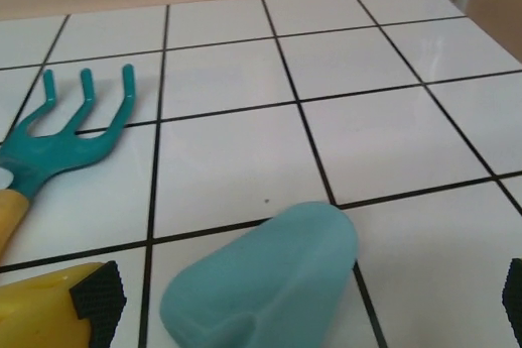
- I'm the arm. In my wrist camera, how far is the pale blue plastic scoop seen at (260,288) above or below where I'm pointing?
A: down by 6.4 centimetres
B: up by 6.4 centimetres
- A: down by 6.4 centimetres
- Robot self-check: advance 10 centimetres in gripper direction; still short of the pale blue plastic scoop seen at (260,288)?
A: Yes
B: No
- B: No
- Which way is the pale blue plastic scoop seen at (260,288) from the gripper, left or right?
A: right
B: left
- B: left
